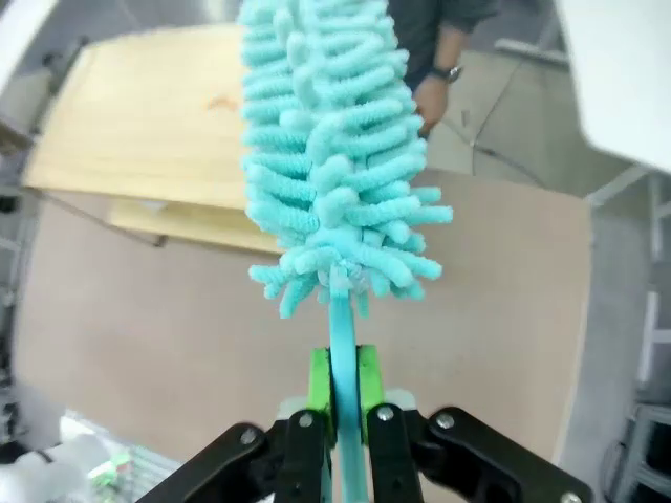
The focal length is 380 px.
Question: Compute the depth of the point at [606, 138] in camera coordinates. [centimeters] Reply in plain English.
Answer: Looking through the camera, the point at [606, 138] is about 61.1 cm away.

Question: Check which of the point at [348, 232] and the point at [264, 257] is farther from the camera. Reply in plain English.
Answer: Between the point at [348, 232] and the point at [264, 257], the more distant from the lens is the point at [264, 257].

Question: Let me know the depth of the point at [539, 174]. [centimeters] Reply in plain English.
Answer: From where the picture was taken, the point at [539, 174] is about 155.7 cm away.

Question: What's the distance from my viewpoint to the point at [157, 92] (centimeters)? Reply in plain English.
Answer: In camera coordinates, the point at [157, 92] has a depth of 32.5 cm.

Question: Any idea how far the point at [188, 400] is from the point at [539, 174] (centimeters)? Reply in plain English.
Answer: Measured in 3D, the distance from the point at [188, 400] to the point at [539, 174] is 167.3 cm.

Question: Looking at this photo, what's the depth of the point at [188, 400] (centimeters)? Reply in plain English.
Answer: Looking through the camera, the point at [188, 400] is about 60.8 cm away.

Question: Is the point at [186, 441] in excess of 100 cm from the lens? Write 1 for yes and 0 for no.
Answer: 0

